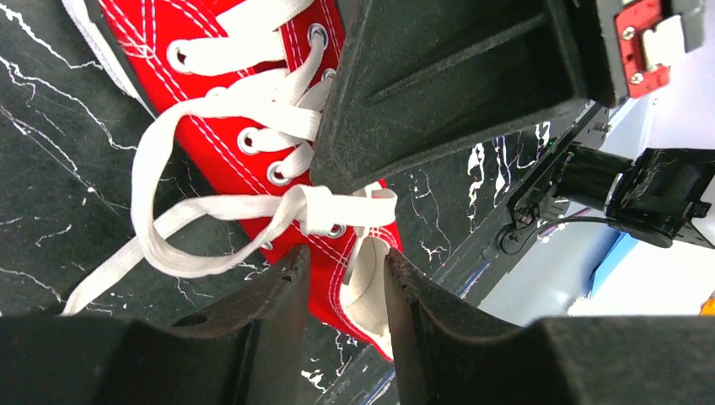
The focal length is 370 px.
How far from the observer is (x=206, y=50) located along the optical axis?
109 mm

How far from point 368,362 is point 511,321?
0.306 m

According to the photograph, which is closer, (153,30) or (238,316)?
(238,316)

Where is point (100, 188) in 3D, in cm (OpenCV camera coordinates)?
(-10.1, -0.7, 14.5)

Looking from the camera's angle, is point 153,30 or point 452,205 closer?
point 153,30

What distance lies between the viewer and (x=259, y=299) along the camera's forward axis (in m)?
0.088

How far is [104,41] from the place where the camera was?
10.4 centimetres

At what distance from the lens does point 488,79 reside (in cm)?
9.9

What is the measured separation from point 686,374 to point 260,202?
12.2 centimetres

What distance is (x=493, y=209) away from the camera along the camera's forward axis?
0.365m

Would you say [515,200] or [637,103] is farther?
[637,103]

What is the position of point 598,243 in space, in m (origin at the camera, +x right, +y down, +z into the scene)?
(0.470, 0.071, 0.685)

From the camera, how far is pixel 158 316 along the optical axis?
182 millimetres

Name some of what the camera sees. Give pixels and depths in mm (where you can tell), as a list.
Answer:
- white laces (228,208)
- loose knot (325,209): 116 mm

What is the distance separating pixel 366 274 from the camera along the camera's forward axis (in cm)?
17.7

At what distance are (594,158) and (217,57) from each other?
16.10 inches

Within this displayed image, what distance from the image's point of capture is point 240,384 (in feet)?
0.195

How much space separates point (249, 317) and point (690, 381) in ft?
0.222
